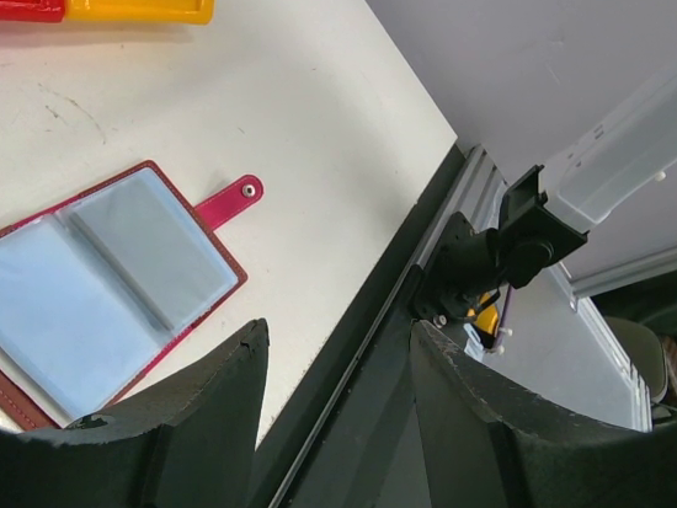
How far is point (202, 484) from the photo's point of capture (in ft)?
0.26

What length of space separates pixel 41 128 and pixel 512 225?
0.37m

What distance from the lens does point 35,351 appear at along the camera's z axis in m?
0.23

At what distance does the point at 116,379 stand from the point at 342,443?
0.17 m

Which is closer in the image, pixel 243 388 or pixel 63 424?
pixel 243 388

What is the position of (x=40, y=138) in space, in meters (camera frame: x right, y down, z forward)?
(-0.172, -0.066, 0.279)

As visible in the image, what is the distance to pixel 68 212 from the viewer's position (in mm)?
270

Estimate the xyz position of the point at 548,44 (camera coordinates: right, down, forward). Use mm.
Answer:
(282, -281, 654)

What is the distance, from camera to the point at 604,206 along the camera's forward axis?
1.308 feet

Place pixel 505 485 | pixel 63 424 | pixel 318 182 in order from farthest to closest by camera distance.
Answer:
pixel 318 182
pixel 63 424
pixel 505 485

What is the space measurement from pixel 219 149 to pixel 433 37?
0.46 m

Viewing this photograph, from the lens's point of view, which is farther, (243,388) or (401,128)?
(401,128)

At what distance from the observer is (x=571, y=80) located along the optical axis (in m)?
0.67

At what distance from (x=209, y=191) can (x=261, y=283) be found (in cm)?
7.6

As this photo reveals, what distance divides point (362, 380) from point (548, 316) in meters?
0.43

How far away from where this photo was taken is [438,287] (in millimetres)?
495

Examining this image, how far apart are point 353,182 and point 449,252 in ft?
0.42

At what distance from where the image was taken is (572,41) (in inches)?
25.20

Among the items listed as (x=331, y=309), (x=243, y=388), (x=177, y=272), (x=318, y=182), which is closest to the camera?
(x=243, y=388)

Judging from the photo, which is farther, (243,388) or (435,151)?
(435,151)

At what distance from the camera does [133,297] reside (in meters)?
0.27

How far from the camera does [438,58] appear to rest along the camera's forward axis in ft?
2.35

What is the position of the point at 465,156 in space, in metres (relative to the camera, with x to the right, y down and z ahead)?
(0.200, -0.152, 0.764)
